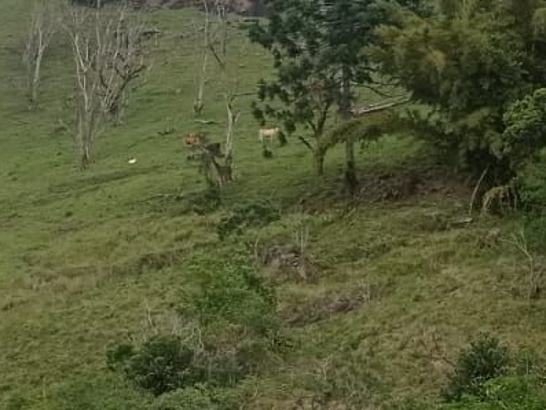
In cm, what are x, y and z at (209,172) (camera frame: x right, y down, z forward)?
(-244, -122, 4163)

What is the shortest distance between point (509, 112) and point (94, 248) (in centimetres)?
1518

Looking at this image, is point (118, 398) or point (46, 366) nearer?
point (118, 398)

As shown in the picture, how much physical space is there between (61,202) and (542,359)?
25.9 metres

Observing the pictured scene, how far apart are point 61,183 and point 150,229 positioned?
33.1 feet

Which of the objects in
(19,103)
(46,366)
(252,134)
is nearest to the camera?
(46,366)

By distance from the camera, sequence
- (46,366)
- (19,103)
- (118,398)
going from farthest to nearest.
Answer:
(19,103) → (46,366) → (118,398)

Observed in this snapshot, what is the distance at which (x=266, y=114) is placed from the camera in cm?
4329

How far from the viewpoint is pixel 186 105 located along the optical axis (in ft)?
188

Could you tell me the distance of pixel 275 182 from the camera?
139 feet

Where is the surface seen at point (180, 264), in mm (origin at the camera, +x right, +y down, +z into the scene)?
(-2985, 1874, 35349)

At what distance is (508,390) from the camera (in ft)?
64.7

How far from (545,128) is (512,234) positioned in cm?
300

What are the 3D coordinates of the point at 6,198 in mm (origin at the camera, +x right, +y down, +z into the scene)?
(-11515, -269, 47185)

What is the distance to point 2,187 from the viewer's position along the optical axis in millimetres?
48984

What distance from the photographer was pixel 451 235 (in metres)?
32.9

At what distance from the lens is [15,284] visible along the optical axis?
1436 inches

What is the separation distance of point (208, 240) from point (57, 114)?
2547 cm

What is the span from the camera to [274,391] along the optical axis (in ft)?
81.2

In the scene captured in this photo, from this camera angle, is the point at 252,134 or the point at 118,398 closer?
the point at 118,398

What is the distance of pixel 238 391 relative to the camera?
23.7 metres

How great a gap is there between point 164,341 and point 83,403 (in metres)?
2.73

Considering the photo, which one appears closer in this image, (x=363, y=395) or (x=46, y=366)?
(x=363, y=395)
